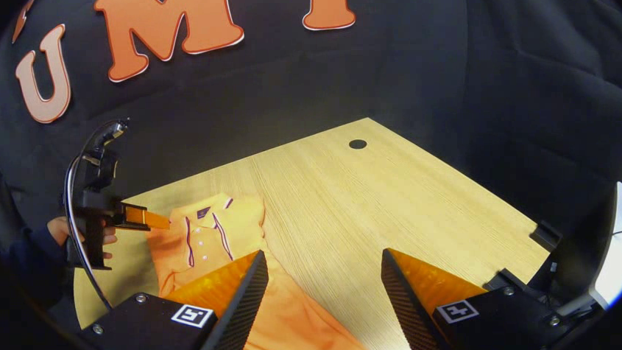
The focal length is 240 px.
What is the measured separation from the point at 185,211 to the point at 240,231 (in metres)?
0.178

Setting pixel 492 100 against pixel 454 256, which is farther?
pixel 492 100

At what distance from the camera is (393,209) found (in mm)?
458

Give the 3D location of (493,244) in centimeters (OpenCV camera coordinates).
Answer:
(33.7, 15.7, 32.5)

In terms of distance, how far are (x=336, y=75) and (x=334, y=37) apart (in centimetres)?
13.3

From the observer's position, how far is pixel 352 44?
57.5 cm

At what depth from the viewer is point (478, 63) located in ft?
1.871

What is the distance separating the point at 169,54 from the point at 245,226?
483mm

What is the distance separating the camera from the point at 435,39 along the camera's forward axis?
61.7 cm

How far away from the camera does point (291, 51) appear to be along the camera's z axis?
535 mm

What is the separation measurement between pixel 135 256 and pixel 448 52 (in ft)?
3.873

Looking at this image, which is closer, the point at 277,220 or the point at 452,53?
the point at 277,220

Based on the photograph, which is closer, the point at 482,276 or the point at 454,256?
the point at 482,276

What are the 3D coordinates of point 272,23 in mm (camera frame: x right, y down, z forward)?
(-98, -414, 459)

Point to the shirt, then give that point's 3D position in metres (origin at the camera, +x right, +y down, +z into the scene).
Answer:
(213, 231), at (-0.206, 0.137, 0.456)

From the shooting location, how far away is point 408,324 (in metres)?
0.084

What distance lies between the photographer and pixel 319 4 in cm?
45.4

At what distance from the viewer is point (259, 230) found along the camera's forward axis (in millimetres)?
445
